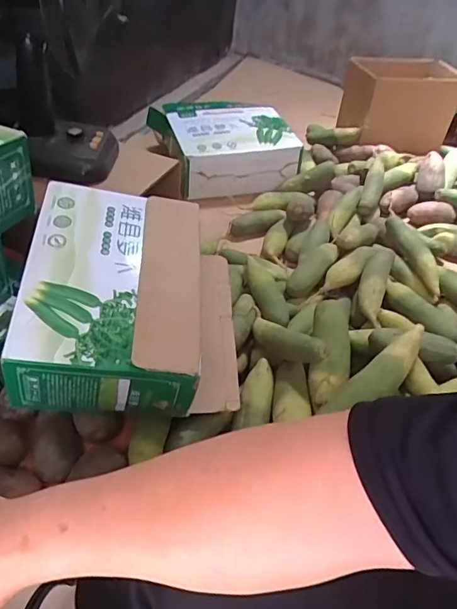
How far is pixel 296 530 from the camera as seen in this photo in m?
0.225

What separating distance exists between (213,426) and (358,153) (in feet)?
3.803

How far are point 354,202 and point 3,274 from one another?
3.184 ft

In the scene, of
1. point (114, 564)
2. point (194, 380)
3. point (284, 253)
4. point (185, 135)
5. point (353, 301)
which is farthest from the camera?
point (185, 135)

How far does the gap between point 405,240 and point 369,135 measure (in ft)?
2.139

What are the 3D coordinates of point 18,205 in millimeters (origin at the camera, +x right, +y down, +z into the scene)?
(-344, -163, 776)

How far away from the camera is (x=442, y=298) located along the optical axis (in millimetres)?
1108

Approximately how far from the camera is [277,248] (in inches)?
48.08

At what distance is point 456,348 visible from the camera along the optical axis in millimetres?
879

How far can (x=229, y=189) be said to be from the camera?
1.427 m

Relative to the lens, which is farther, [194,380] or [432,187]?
[432,187]

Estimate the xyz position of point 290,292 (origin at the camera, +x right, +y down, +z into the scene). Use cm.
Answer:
(13.4, -2.5, 102.7)

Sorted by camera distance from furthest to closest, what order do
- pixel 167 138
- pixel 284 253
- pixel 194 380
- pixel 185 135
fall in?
pixel 167 138, pixel 185 135, pixel 284 253, pixel 194 380

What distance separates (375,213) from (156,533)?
50.76 inches

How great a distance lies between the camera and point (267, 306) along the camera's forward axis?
94.4cm

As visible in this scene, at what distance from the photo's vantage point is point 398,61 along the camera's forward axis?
1.568 m

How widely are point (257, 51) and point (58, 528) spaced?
2762 mm

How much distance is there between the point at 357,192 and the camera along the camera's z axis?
1.418 metres

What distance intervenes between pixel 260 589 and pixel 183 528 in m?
0.053

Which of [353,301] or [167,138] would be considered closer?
[353,301]

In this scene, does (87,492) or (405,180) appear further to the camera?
(405,180)

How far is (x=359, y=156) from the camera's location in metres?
1.547

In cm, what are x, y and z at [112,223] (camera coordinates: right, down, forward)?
(-19.1, -13.5, 78.4)
